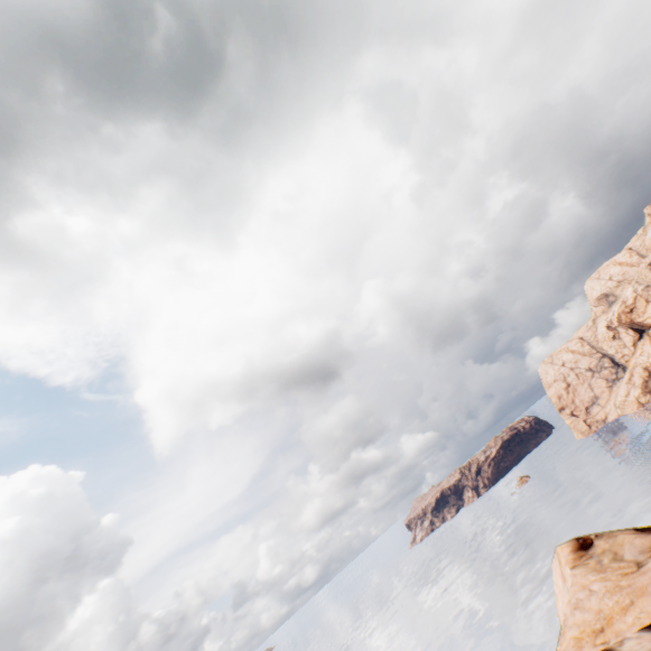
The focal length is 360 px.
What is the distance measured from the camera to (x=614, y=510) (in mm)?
67511

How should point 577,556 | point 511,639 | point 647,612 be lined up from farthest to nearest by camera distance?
point 511,639
point 577,556
point 647,612

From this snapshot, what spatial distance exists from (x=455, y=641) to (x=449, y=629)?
7.25 m

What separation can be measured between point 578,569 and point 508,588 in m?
75.1

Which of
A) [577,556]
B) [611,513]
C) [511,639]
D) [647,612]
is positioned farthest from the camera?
[611,513]

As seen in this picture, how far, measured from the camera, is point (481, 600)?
3087 inches

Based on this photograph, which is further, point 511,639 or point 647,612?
point 511,639

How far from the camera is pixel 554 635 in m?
51.0

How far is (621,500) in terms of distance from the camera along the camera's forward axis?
226 feet

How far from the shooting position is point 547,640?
168 ft

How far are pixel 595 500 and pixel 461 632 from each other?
130 feet

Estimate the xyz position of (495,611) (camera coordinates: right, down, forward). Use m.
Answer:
(33.01, 54.60, 69.48)

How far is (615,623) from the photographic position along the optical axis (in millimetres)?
12793

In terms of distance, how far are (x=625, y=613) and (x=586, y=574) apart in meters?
3.48

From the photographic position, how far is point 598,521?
68.4 metres

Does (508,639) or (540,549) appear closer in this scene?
(508,639)

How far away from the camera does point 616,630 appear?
12.5 meters

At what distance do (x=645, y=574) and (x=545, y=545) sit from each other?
271ft

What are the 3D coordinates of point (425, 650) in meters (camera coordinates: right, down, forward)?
(21.75, 69.40, 78.34)

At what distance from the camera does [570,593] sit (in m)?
15.8

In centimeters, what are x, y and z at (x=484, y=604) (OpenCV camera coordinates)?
(3349, 5786, 7544)

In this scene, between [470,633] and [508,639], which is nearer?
[508,639]

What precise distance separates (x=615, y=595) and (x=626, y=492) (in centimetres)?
7741
